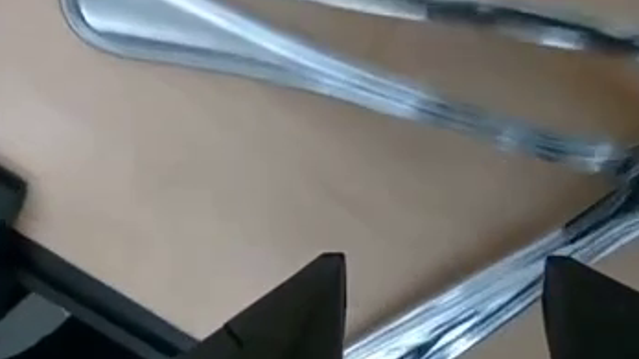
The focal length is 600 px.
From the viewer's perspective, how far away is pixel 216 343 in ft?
0.235

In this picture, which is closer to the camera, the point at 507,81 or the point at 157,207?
the point at 507,81

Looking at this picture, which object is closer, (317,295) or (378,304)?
(317,295)

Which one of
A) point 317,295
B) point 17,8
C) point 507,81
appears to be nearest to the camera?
point 317,295

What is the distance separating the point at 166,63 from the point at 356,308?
72 mm

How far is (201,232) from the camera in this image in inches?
5.89

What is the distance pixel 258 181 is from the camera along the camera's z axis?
0.448 ft

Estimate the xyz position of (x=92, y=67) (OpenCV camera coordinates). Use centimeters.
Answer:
(-4.8, -2.4, 13.4)

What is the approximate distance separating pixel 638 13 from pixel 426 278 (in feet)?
0.237

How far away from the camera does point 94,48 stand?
132mm

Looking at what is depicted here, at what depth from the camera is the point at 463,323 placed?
0.461ft

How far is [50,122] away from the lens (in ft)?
0.477

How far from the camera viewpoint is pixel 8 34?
0.136 m

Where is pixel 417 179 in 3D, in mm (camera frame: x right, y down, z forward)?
(21, 0, 124)

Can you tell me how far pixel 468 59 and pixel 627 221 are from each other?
4.9 cm

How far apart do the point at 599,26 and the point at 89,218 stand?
127 millimetres

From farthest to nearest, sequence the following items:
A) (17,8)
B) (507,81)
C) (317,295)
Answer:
(17,8) → (507,81) → (317,295)

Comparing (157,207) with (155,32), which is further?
(157,207)

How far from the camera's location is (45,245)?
6.64 inches

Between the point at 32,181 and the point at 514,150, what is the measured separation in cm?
11.8

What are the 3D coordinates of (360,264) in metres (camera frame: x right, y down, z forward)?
(0.010, 0.020, 0.140)

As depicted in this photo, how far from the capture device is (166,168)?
0.467 feet

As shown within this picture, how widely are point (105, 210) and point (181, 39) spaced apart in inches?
2.10
